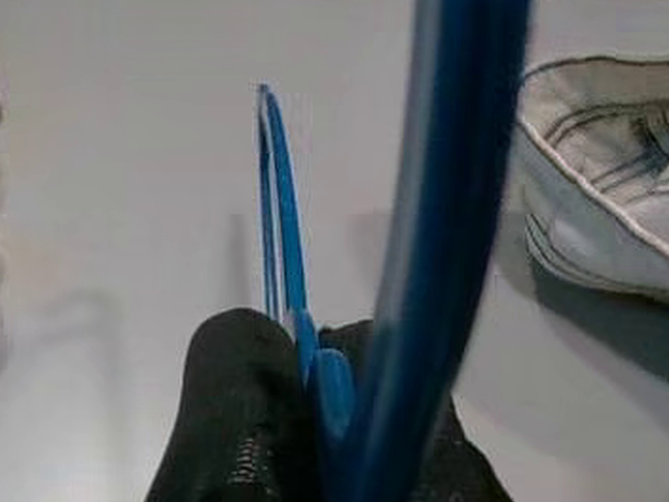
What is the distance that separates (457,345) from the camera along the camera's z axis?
0.058 metres

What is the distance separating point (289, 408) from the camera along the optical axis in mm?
71

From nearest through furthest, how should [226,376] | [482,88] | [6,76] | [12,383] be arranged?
[482,88] < [226,376] < [12,383] < [6,76]

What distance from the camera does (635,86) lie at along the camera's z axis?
0.946 feet

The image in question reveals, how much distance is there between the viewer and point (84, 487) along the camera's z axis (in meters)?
0.186

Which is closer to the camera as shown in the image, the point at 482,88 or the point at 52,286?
the point at 482,88

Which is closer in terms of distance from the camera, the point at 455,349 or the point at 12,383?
the point at 455,349

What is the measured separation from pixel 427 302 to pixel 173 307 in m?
0.200

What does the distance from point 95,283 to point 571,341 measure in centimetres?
15.8

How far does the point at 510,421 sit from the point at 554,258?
0.068m

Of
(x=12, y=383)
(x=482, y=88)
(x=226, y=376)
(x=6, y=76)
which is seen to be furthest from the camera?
(x=6, y=76)

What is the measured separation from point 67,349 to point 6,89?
0.698 ft

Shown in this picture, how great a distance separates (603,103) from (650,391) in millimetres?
117

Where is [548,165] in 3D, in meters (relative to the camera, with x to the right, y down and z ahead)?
(0.066, -0.026, 0.249)

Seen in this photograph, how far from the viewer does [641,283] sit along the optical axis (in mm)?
248

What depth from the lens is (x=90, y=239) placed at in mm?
275

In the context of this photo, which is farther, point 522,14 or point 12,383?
point 12,383

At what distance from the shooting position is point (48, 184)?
30.9 cm

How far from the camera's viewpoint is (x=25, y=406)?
20.6 centimetres

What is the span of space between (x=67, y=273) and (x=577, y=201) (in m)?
0.169

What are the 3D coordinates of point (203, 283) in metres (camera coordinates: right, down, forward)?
(-0.046, 0.011, 0.260)

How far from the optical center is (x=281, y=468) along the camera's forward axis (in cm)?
6.2

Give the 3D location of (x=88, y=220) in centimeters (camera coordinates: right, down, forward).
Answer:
(-9.6, -1.2, 28.7)
